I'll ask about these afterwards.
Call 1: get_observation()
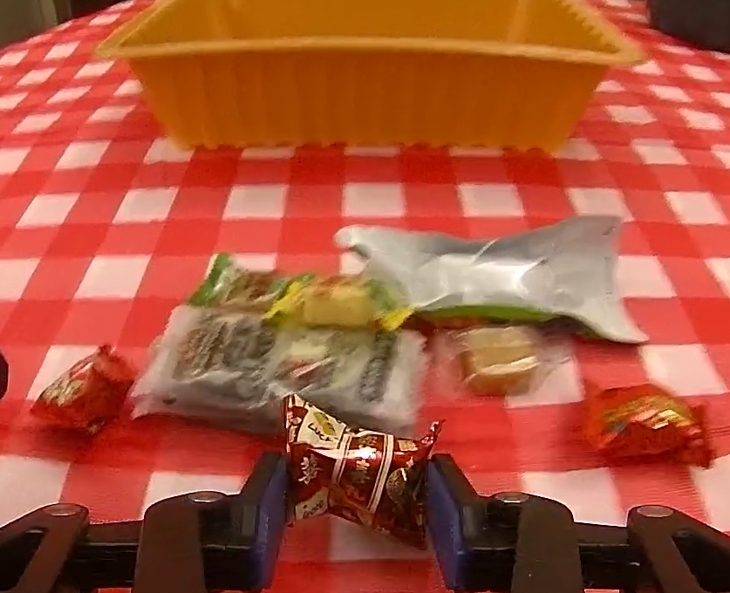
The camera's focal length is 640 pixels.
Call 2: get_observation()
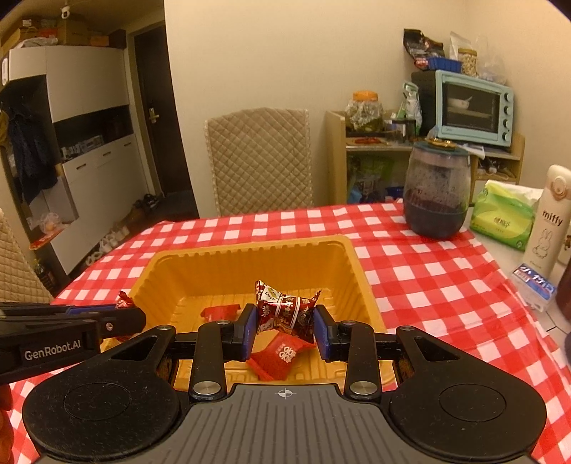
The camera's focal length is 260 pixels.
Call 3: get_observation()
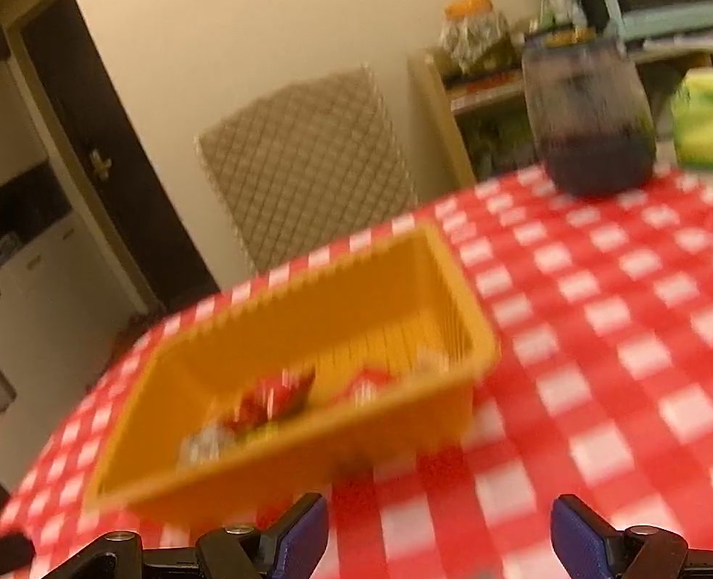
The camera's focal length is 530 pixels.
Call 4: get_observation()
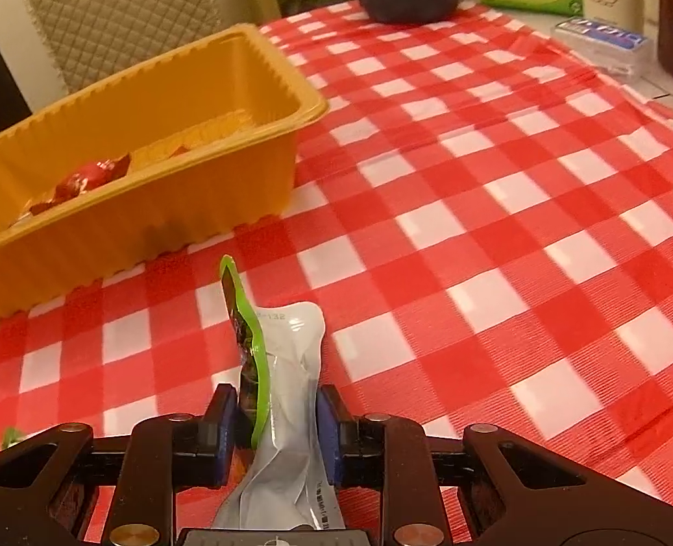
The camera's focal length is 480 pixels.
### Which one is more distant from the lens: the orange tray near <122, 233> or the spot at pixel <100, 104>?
spot at pixel <100, 104>

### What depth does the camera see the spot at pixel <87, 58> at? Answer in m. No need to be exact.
0.98

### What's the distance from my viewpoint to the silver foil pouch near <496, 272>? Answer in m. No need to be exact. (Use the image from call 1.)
0.23

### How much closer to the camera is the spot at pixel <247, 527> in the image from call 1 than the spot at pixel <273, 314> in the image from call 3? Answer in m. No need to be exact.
0.37

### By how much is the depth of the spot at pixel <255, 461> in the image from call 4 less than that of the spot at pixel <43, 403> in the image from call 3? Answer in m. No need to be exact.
2.10

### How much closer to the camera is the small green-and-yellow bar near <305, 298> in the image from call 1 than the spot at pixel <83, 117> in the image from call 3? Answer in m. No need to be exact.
2.73

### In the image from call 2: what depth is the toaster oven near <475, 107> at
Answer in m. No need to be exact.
0.84

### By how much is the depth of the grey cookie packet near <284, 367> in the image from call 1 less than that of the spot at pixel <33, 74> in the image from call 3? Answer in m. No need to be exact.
2.55

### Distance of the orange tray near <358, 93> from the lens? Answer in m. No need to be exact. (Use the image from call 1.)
0.32

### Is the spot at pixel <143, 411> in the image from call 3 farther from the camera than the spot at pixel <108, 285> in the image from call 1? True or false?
True

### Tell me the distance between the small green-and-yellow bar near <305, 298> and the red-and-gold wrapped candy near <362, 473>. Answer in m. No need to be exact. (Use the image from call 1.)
0.08

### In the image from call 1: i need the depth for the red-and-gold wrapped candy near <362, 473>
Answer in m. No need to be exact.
0.14

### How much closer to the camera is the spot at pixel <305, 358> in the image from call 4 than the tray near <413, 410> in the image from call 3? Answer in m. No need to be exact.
0.14

